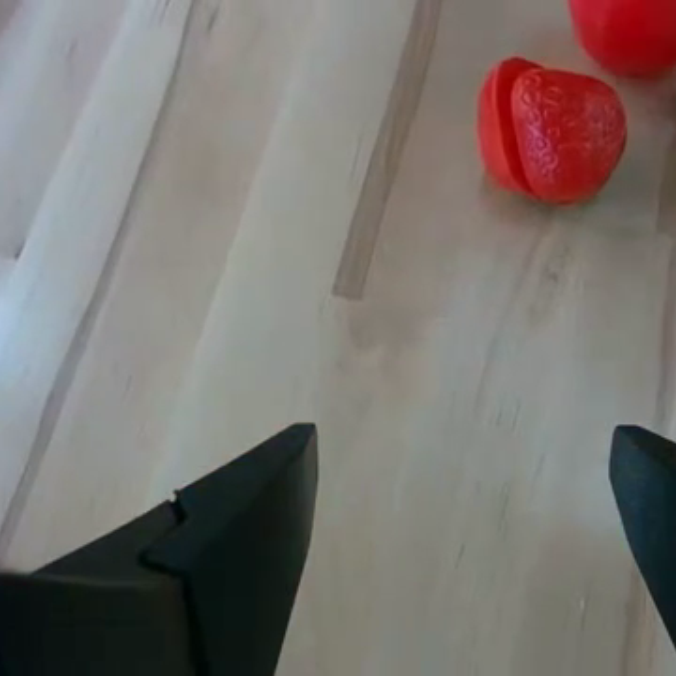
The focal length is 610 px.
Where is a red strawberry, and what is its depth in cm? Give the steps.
Location: (549, 119)
Opposite edges: (479, 116), (622, 152)
Size in pixels = sqrt((622 - 479)^2 + (152 - 116)^2) = 147 px
Physical size ≈ 4.9 cm
Distance = focal length * physical size / size in pixels = 610 * 4.9 / 147 = 20.3 cm
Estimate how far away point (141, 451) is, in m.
0.218
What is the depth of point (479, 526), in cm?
19.6
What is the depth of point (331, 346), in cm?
22.0
